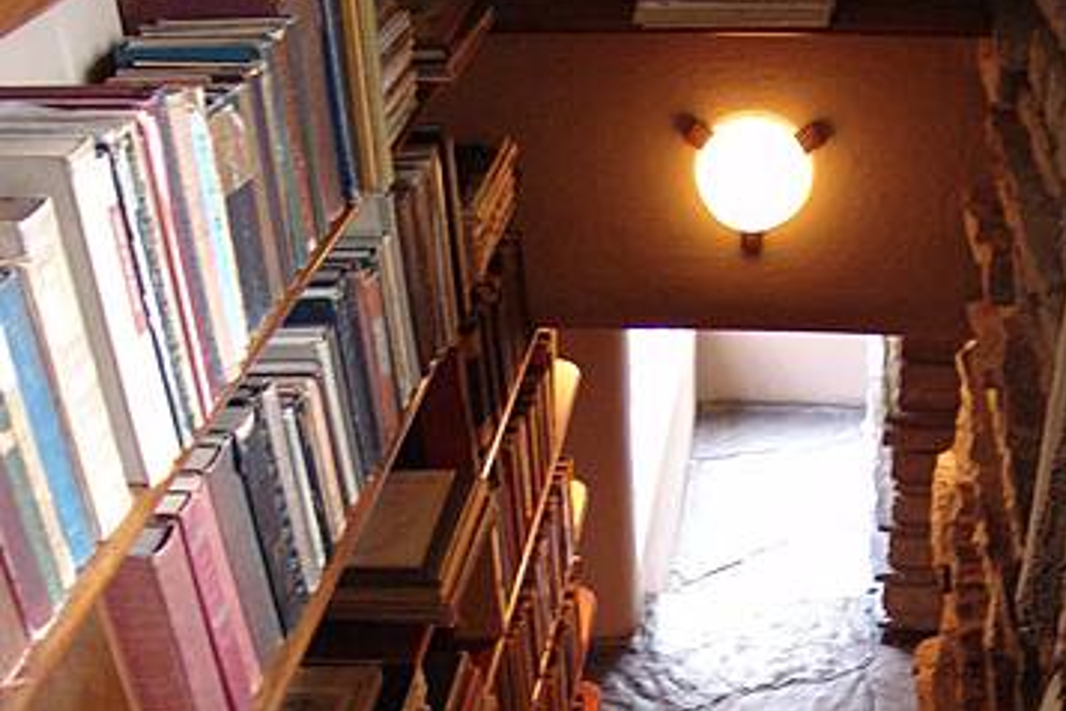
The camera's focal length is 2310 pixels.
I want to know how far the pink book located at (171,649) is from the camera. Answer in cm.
about 231.7 cm

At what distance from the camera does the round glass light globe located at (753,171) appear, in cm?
about 372.7 cm

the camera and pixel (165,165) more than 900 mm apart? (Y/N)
Y

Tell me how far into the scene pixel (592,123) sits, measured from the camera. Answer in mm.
about 3808 mm

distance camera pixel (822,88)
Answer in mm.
about 3731 mm

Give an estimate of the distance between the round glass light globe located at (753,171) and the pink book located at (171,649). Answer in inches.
about 68.4 in

